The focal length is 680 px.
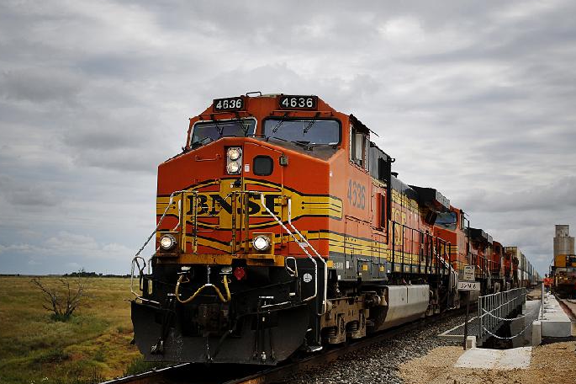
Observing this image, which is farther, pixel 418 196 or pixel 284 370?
pixel 418 196

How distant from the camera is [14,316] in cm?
2704

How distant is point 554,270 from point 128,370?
55.4m

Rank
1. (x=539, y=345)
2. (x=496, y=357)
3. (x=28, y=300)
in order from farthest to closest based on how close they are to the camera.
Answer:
1. (x=28, y=300)
2. (x=539, y=345)
3. (x=496, y=357)

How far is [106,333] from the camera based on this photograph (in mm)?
22919

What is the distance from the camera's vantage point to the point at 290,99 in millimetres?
12115

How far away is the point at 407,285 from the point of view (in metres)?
16.5

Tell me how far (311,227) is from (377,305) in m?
3.94

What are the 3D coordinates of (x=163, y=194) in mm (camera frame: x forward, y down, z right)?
(11627, 51, -2086)

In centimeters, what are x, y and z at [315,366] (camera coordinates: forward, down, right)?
(1179, 302, 48)

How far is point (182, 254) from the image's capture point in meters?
10.5

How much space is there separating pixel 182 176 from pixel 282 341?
10.6 ft

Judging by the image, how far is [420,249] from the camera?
19.4 meters

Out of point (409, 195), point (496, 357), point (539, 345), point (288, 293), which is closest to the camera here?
point (288, 293)

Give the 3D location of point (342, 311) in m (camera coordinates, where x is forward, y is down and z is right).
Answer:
(12.13, 2.12, 0.98)

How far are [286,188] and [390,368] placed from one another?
4.05 m

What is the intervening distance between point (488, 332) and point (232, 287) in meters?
9.63

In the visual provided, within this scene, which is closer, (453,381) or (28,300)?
(453,381)

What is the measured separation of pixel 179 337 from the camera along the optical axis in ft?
34.3

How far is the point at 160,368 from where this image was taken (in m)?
11.9

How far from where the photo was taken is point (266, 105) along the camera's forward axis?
12170 millimetres

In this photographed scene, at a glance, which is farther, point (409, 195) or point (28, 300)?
point (28, 300)

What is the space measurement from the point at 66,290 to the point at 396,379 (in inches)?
1599
